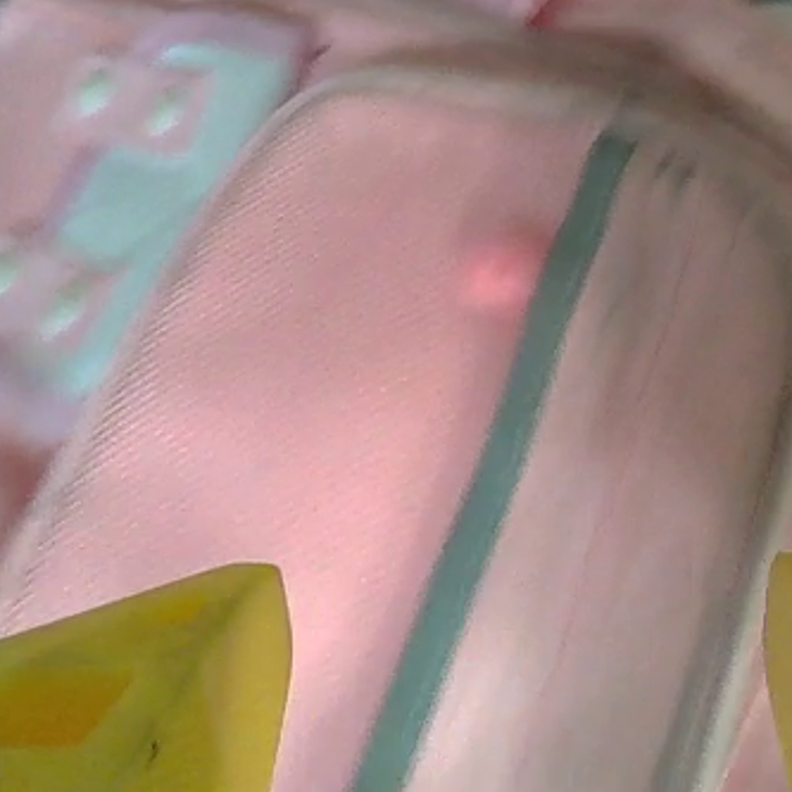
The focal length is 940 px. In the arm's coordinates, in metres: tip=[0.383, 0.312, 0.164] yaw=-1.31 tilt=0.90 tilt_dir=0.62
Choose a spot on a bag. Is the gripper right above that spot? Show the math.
Bag: pixel (367, 224)
Where the gripper would land: (713, 609)
Error right in the image: about -0.070 m
Error up in the image: about 0.084 m
Image right, in the arm's axes = (cos(yaw), sin(yaw)) = (cos(-1.31), sin(-1.31)) = (0.258, -0.966)
Image up, in the arm's axes = (-sin(yaw), cos(yaw)) = (0.966, 0.258)
Move = error right * image right + error up * image up = -0.070 * (0.258, -0.966) + 0.084 * (0.966, 0.258) = (0.063, 0.089) m
Target = tip + move = (0.383, 0.312) + (0.063, 0.089) = (0.446, 0.401) m
Length of the move = sqrt(0.063^2 + 0.089^2) = 0.109 m
Lined up (within 0.02 m)? 0.109 >= 0.02, so no
